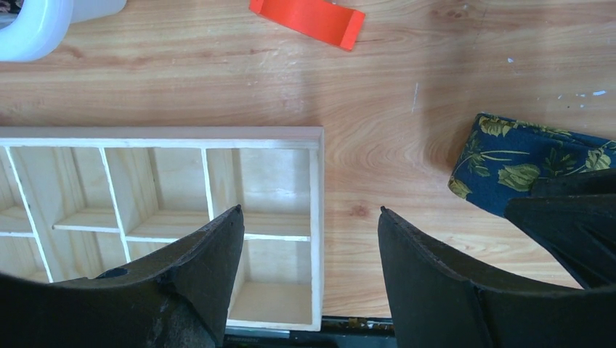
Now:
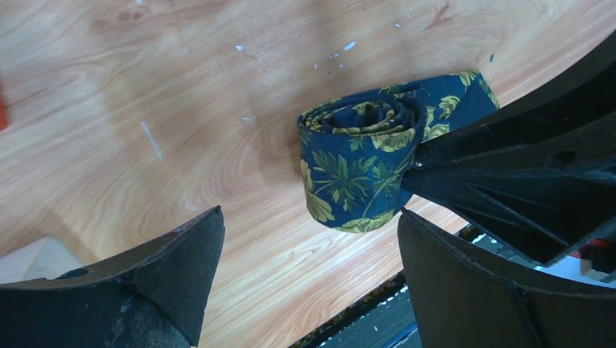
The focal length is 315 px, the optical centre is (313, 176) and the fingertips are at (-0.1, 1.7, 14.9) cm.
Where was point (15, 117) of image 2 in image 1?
[356, 49]
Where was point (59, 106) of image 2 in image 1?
[381, 52]
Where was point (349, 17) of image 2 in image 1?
[611, 69]
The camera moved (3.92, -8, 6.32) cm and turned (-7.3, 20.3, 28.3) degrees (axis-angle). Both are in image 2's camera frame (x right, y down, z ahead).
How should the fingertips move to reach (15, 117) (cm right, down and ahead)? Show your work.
Same point in image 1: (356, 49)
Lens distortion: small
With the camera's turn undone = (356, 49) rotated by (7.3, -20.3, -28.3) degrees = (162, 16)
Disparity in x = 162 − 15 = 147 px
Pixels from centre = 162 − 313 = -151 px
Depth = (focal length × move right − pixels from centre × move ahead) ÷ disparity = (315 × 3.92 − (-151) × 6.32) ÷ 147 = (1234.8 − (-954.32)) ÷ 147 = 2189.12 ÷ 147 = 14.9 cm
Right of the camera ≈ -14.3 cm
Down from the camera ≈ -2.8 cm
Offset = (right, down, depth) − fingertips = (-14.3, -2.8, 14.9) − (-0.1, 1.7, 14.9) = (-14.2, -4.5, 0.0) cm
Between the fingers? no
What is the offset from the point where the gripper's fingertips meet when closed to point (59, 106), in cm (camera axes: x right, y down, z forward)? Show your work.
Same point in image 1: (381, 52)
Lens distortion: small
With the camera's turn undone = (381, 52) rotated by (7.3, -20.3, -28.3) degrees = (190, 10)
Disparity in x = 190 − 59 = 131 px
Pixels from centre = 190 − 313 = -123 px
Depth = (focal length × move right − pixels from centre × move ahead) ÷ disparity = (315 × 3.92 − (-123) × 6.32) ÷ 131 = (1234.8 − (-777.36)) ÷ 131 = 2012.16 ÷ 131 = 15.4 cm
Right of the camera ≈ -12.6 cm
Down from the camera ≈ -3.5 cm
Offset = (right, down, depth) − fingertips = (-12.6, -3.5, 15.4) − (-0.1, 1.7, 14.9) = (-12.5, -5.2, 0.5) cm
Between the fingers? no
